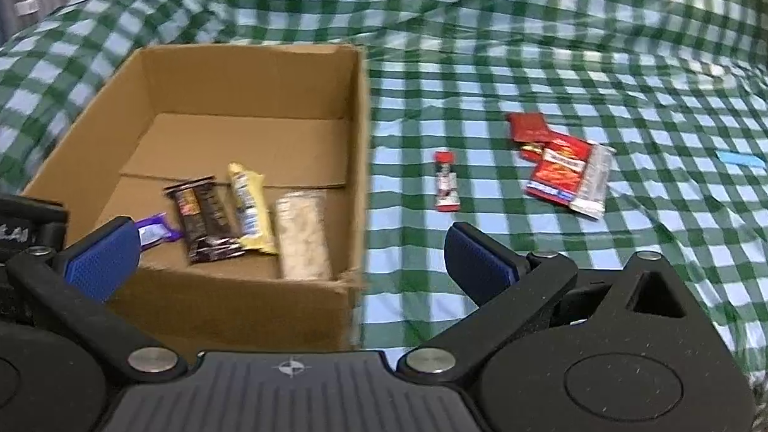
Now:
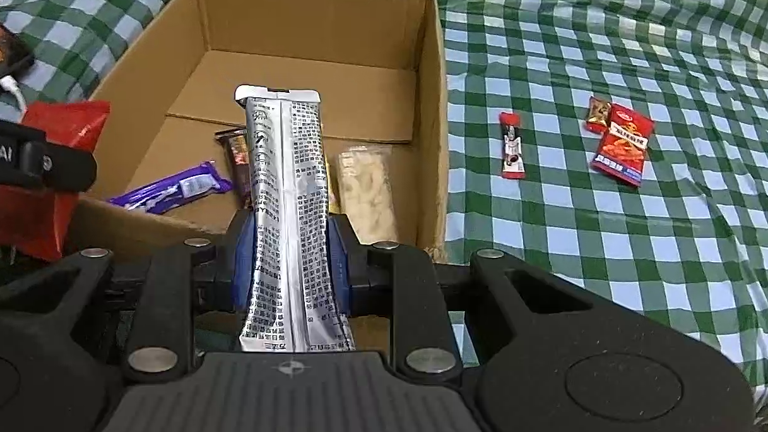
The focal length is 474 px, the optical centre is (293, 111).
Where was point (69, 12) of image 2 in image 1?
[28, 80]
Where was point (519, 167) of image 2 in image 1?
[453, 200]
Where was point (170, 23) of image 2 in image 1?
[120, 88]
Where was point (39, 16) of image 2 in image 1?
[1, 84]
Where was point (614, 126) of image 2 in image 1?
[549, 153]
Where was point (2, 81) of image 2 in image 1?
out of view
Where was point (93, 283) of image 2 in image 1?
on the gripper
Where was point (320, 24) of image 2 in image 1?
[259, 83]
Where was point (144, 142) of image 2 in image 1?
[101, 199]
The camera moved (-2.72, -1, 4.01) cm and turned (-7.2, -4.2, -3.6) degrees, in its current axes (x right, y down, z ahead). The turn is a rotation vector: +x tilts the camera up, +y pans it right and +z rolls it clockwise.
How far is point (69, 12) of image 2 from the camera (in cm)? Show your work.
Same point in image 1: (28, 80)
Lens distortion: too large to triangulate
Depth by eye ≈ 43.9 cm
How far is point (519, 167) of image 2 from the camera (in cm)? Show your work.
Same point in image 1: (453, 200)
Lens distortion: too large to triangulate
Depth by eye ≈ 44.5 cm
